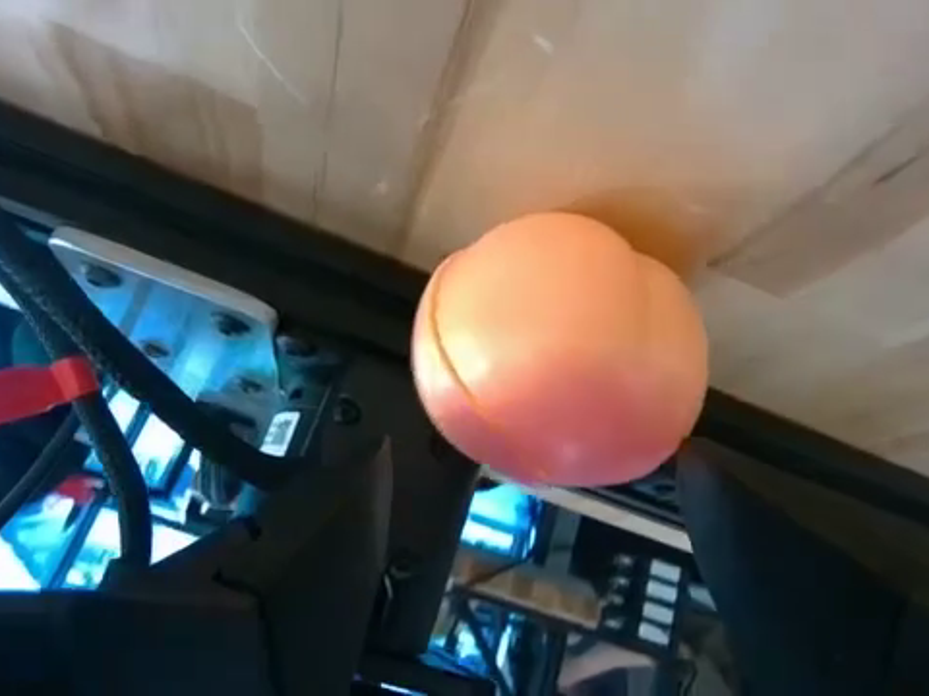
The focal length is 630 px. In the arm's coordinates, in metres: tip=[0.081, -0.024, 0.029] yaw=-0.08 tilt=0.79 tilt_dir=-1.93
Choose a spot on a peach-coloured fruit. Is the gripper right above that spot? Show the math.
Peach-coloured fruit: pixel (562, 348)
Where the gripper would land: (589, 250)
Error right in the picture ≈ -0.001 m
Error up in the picture ≈ 0.023 m (measured in the arm's xy plane; from this camera angle, the point appears below the landing spot)
Picture right, in the arm's axes = (cos(yaw), sin(yaw)) = (cos(-0.08), sin(-0.08)) = (0.997, -0.080)
Picture up, in the arm's axes = (-sin(yaw), cos(yaw)) = (0.080, 0.997)
Move = error right · picture right + error up · picture up = -0.001 · (0.997, -0.080) + 0.023 · (0.080, 0.997) = (0.001, 0.023) m
Target = tip + move = (0.081, -0.024) + (0.001, 0.023) = (0.082, -0.001) m
Distance to move = √(0.001² + 0.023²) = 0.023 m
Lined up (within 0.02 m)? 0.023 ≥ 0.02, so no
